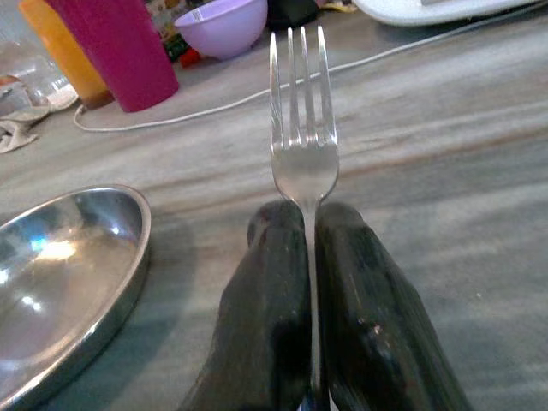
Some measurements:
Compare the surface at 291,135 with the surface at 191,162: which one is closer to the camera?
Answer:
The surface at 291,135.
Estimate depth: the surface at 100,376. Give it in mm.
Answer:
155 millimeters.
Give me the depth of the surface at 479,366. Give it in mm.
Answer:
115 millimeters.
